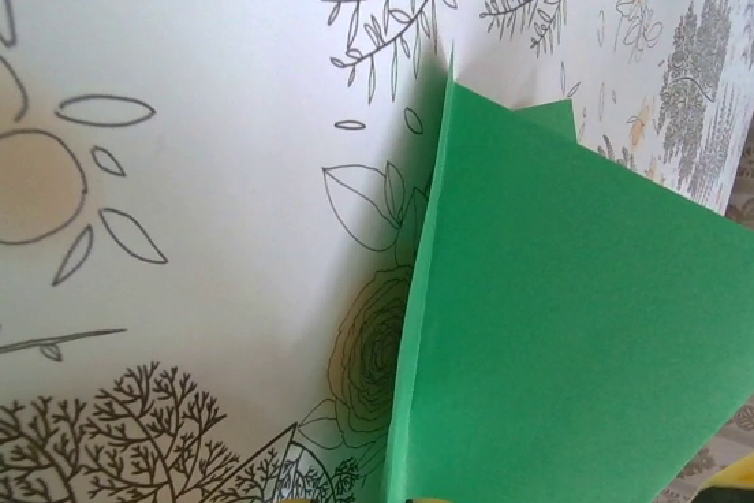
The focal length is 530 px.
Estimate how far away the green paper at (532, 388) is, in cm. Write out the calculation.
Actual size ≈ 6.5 cm
Endpoints: (399, 364), (723, 423)
Apparent size = sqrt((723 - 399)^2 + (423 - 364)^2) = 329 px
Distance from the camera = focal length * actual size / apparent size = 530 * 6.5 / 329 = 10.5 cm
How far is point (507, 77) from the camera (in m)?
0.128
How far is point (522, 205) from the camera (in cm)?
10.5
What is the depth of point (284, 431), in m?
0.098
